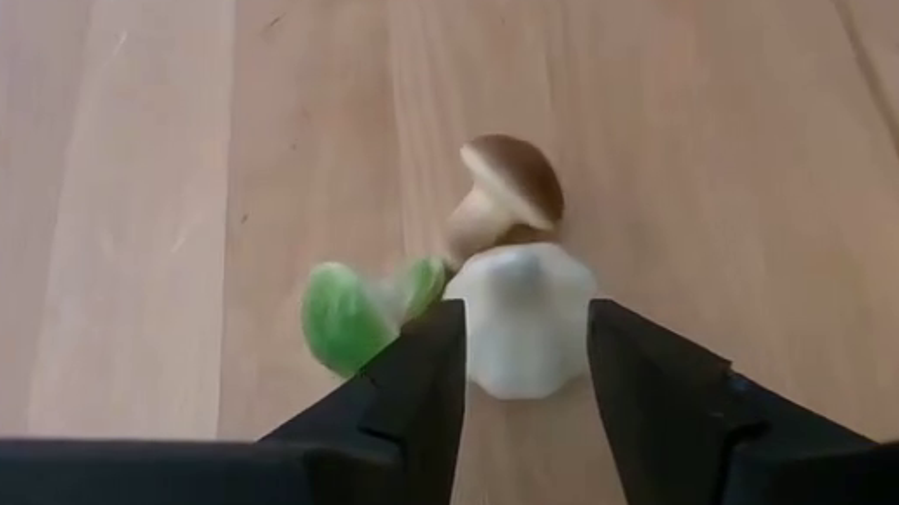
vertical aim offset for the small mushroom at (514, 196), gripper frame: 0.8 inches up.
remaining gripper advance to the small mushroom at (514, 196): 1.1 inches.
